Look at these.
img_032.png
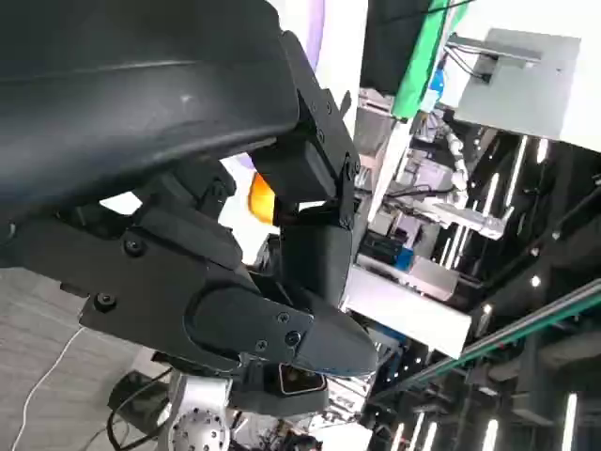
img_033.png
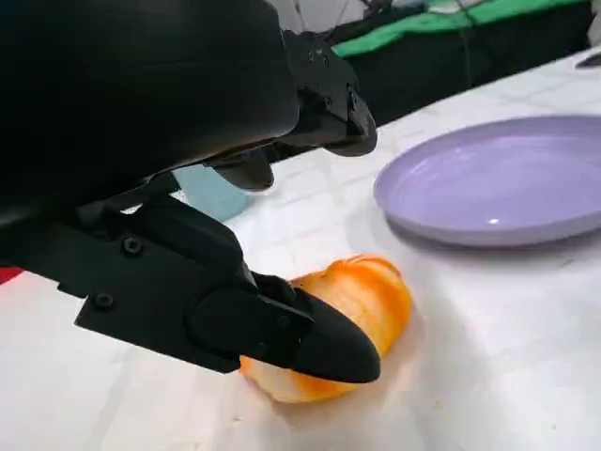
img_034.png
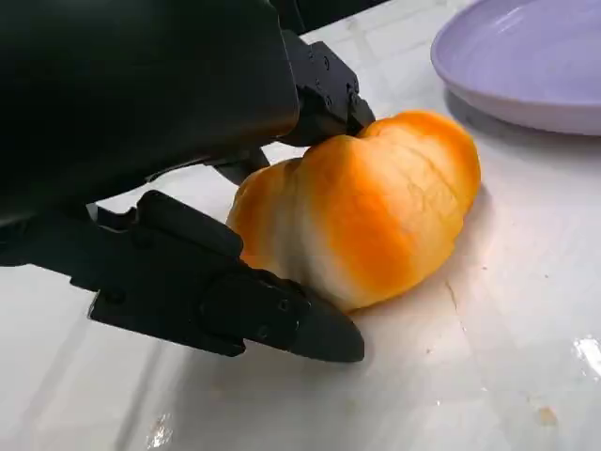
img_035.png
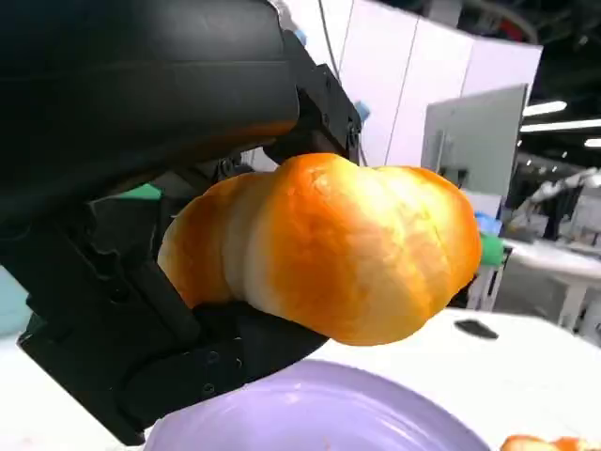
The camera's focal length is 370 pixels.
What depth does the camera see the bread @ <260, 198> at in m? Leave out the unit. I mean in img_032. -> 0.43
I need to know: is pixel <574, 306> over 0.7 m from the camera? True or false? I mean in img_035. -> True
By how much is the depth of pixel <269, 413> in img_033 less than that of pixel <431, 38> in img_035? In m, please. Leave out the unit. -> 1.67
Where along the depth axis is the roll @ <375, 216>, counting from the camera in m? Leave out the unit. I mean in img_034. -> 0.11
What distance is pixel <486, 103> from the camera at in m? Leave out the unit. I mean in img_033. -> 0.50
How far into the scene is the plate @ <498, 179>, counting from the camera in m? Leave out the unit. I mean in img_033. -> 0.30
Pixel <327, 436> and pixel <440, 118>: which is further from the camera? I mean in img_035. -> pixel <440, 118>
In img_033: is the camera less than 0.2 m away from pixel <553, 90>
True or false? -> False
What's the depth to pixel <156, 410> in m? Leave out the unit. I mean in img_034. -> 0.14
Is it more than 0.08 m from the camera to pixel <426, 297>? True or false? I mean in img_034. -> True
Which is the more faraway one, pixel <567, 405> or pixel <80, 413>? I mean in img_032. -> pixel <567, 405>
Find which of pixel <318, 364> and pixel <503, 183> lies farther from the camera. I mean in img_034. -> pixel <503, 183>
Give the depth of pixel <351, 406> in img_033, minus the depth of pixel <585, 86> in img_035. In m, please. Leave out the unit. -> -3.92
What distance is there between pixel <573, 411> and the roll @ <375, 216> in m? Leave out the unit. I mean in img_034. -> 0.07
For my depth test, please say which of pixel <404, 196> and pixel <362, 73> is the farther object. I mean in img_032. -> pixel <404, 196>
